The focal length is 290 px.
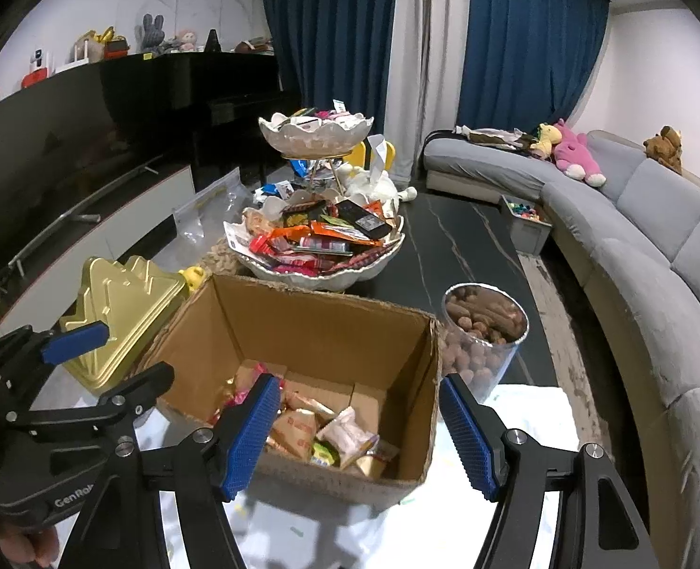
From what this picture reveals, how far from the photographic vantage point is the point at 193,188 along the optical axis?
57.16 inches

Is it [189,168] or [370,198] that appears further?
[189,168]

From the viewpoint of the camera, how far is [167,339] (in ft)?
0.736

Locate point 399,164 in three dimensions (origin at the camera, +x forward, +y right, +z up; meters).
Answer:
(2.323, 0.418, 1.026)

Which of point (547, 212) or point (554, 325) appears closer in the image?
point (554, 325)

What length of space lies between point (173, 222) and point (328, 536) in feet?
5.422

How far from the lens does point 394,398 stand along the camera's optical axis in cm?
32.5

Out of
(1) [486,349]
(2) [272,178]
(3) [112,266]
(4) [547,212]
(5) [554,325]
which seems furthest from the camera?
(2) [272,178]

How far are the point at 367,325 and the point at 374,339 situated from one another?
0.066ft

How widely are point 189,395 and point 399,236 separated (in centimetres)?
35.4

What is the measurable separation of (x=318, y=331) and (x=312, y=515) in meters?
0.197

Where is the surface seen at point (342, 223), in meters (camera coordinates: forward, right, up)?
(0.456, -0.012, 0.097)

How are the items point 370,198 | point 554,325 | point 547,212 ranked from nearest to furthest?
point 370,198
point 554,325
point 547,212

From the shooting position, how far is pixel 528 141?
64.05 inches

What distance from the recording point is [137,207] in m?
1.070

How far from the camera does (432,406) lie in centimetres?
18.2

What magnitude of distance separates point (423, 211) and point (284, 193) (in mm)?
379

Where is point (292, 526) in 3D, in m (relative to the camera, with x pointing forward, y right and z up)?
(0.214, -0.061, -0.241)

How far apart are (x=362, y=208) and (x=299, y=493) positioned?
0.433m

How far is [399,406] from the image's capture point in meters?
0.318

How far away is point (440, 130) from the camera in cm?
205.6

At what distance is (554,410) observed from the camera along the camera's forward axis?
30.2 centimetres

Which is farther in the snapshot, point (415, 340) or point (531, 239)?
point (531, 239)
